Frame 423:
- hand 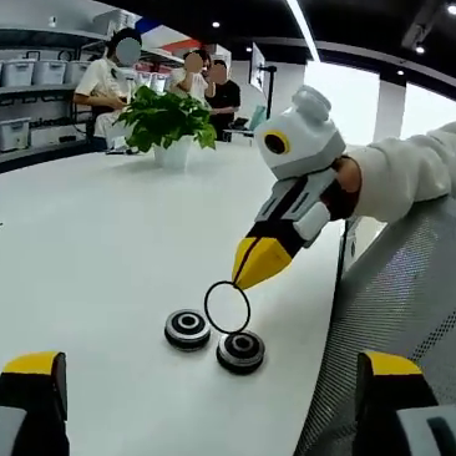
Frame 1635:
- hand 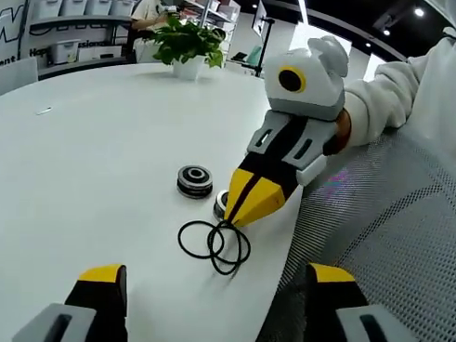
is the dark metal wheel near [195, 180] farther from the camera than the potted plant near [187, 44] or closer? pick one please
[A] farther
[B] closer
[B] closer

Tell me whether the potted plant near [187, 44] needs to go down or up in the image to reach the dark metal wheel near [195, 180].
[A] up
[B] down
[B] down

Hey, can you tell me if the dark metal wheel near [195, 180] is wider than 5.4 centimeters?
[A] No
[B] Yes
[A] No

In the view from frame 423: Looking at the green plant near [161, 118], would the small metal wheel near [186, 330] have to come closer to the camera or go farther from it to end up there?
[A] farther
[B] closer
[A] farther

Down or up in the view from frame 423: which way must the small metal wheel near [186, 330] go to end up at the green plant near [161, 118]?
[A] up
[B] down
[A] up

